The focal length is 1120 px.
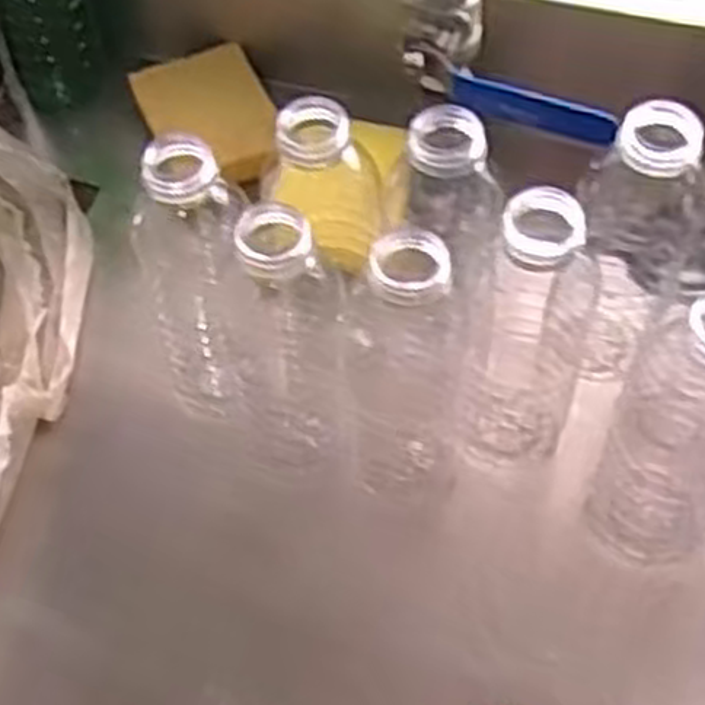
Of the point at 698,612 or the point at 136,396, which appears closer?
the point at 698,612

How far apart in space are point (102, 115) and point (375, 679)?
0.470 metres

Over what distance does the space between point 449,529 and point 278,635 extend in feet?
0.333

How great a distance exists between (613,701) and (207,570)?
0.204 meters

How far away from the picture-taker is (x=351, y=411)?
575 millimetres

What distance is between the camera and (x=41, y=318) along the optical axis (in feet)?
2.040

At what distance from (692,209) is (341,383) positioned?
7.39 inches

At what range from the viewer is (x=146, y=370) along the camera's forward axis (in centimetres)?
61.7

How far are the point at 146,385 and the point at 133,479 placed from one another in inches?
2.21

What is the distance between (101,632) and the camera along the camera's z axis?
551mm

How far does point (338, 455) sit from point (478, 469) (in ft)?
0.237

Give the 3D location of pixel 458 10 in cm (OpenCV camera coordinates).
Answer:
(5.1, -16.7, 55.5)

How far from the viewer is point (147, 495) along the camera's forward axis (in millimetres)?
582

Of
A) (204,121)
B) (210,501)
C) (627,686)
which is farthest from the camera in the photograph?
(204,121)

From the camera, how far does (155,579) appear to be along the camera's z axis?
0.559m

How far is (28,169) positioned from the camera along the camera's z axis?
68.3cm

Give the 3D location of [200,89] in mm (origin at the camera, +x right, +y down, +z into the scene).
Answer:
(-101, -174, 738)

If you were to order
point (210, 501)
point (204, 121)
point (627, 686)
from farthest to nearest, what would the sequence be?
point (204, 121) → point (210, 501) → point (627, 686)

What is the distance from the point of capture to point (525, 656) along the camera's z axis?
525 mm

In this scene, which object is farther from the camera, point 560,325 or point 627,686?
point 560,325

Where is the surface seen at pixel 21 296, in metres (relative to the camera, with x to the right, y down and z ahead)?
(-0.193, -0.033, 0.638)

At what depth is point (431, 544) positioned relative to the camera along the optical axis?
56.1 centimetres

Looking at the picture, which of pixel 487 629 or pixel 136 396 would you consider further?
pixel 136 396
